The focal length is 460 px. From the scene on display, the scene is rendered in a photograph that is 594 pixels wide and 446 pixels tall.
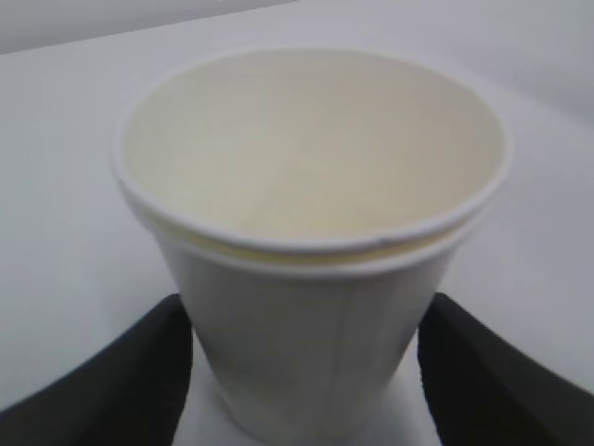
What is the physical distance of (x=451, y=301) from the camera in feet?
0.369

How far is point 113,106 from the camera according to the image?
269mm

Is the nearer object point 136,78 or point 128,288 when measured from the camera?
point 128,288

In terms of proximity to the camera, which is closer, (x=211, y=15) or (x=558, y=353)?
(x=558, y=353)

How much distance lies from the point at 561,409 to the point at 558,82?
0.955ft

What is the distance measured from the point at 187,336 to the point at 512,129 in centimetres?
21.9

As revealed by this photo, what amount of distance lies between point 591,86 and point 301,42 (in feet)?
0.655

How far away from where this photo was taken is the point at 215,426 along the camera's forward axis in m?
0.133

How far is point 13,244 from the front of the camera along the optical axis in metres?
0.185

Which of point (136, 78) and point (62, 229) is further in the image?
point (136, 78)

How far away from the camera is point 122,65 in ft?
1.017

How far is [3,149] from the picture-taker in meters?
0.235

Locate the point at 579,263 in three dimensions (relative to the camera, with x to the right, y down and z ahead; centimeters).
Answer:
(11.1, 2.2, 18.2)

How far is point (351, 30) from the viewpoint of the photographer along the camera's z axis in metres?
0.368

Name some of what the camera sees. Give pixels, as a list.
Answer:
- cup (316, 167)

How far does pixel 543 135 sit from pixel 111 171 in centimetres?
22.8

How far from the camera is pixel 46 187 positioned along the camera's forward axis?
0.698ft

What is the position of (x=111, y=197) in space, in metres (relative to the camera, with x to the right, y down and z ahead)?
(-0.084, -0.005, 0.208)
